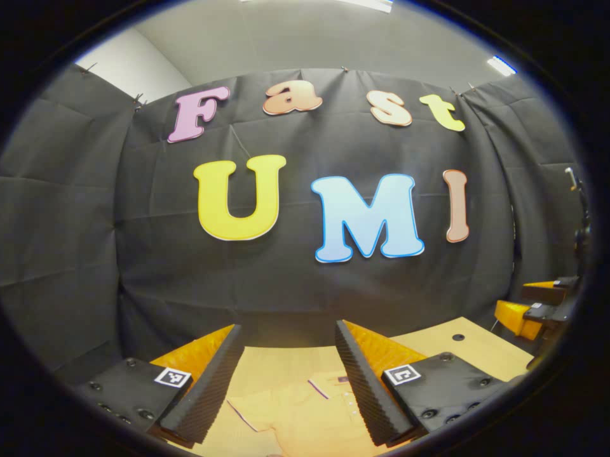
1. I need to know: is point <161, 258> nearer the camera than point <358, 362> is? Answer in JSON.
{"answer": false}
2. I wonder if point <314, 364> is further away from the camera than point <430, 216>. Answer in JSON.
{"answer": false}
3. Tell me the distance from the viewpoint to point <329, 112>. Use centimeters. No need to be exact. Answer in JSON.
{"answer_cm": 79}
